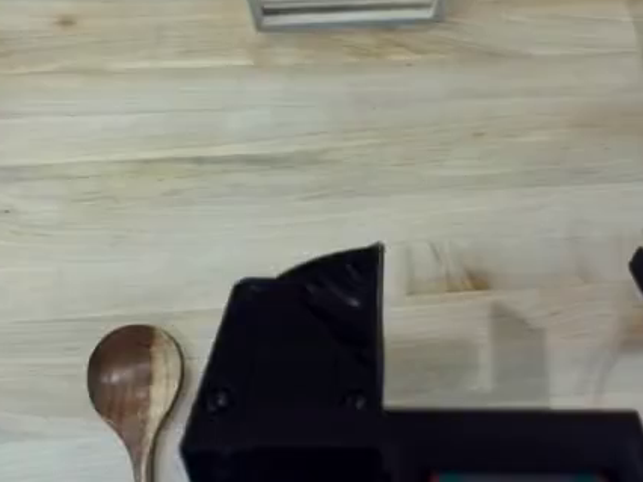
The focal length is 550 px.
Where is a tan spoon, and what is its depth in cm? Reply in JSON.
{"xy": [138, 358], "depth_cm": 43.1}
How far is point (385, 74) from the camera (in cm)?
53.1
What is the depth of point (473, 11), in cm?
55.7
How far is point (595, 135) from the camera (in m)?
0.52
